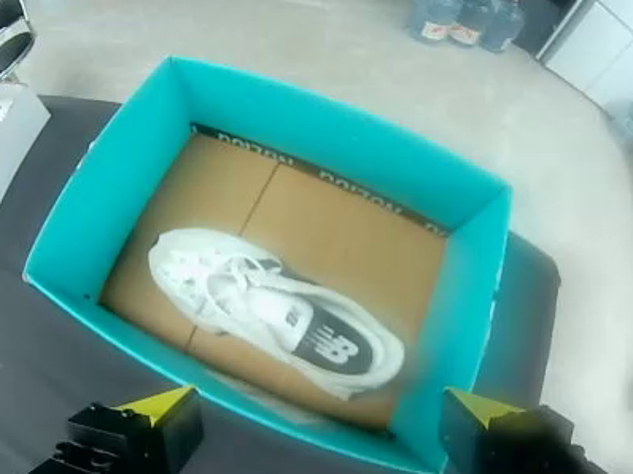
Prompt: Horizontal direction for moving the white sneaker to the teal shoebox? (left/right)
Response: right

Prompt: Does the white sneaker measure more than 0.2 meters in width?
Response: no

